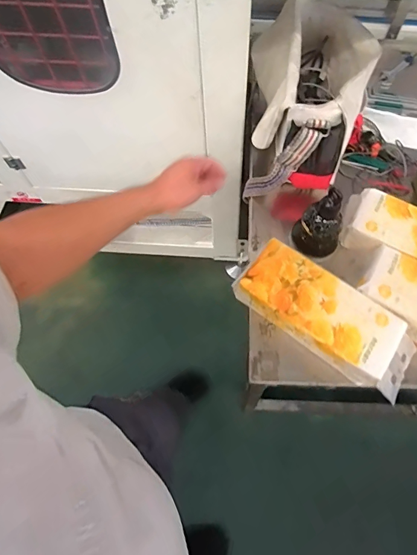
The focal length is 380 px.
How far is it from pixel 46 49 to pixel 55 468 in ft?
2.715

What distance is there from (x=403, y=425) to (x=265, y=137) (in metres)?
1.465

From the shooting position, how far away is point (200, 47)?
0.725 meters

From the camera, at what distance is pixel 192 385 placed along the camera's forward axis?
1618 mm

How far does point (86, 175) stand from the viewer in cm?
113.5

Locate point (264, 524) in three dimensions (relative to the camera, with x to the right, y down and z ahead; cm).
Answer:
(24.3, 98.6, 176.8)

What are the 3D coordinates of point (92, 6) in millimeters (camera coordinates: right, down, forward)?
(-226, -527, 681)

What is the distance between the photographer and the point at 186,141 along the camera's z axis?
97.6cm

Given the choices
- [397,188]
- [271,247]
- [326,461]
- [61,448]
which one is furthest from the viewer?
[326,461]

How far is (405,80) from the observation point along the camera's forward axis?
1296 millimetres

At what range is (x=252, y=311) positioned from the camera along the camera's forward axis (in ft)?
2.694

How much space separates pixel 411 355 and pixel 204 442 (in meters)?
1.348

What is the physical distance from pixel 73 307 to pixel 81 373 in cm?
31.6

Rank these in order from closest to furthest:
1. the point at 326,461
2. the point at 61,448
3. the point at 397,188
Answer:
the point at 61,448 → the point at 397,188 → the point at 326,461

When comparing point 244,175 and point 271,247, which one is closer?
point 271,247

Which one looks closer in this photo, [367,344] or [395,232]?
[367,344]

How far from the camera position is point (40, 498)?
29.3 cm

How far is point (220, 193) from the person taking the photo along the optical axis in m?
1.422

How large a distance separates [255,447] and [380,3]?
188.6 cm

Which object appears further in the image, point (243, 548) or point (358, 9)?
point (243, 548)

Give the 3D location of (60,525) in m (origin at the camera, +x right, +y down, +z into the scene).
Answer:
(-0.094, 0.157, 0.295)

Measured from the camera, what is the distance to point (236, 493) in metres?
1.853

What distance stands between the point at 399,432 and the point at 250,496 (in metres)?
0.690
